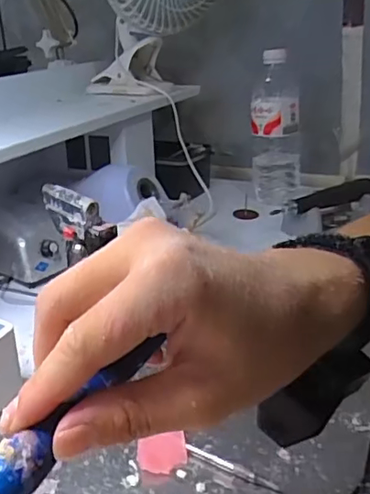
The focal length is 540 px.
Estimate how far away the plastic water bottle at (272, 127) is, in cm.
81.4
